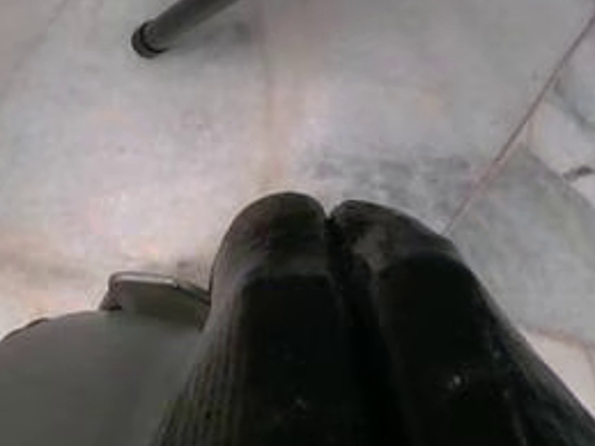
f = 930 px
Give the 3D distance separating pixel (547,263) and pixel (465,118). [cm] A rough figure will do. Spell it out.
twelve centimetres
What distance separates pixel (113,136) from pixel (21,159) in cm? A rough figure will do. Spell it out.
seven centimetres
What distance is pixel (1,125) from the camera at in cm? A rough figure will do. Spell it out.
sixty-five centimetres
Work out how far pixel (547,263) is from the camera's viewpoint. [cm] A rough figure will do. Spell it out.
sixty-six centimetres
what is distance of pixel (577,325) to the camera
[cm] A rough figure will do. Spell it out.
sixty-six centimetres
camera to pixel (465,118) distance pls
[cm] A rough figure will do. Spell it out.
sixty-five centimetres
